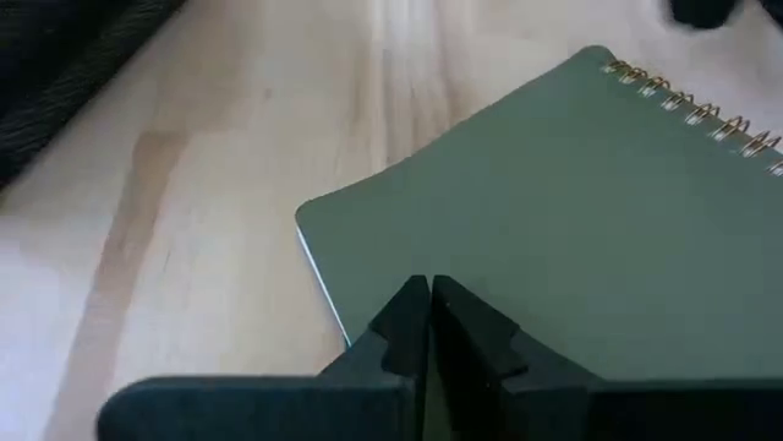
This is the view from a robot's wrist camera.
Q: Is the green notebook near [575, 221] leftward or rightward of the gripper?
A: right
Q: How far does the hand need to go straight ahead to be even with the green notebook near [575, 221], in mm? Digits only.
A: 20
